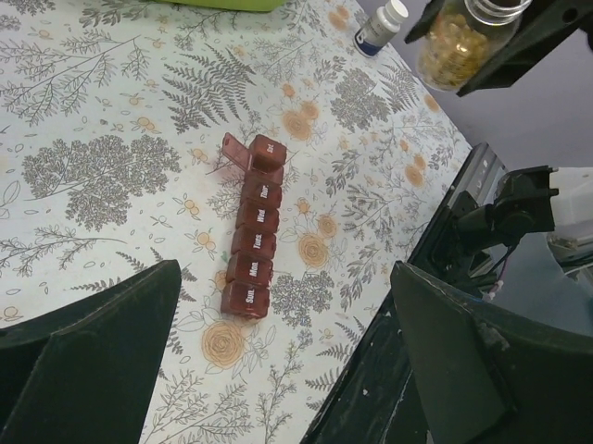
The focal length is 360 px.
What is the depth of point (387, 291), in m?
0.451
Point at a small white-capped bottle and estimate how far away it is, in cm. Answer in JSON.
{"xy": [382, 26], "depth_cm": 58.4}
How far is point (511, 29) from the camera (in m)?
0.240
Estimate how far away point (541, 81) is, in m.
0.647
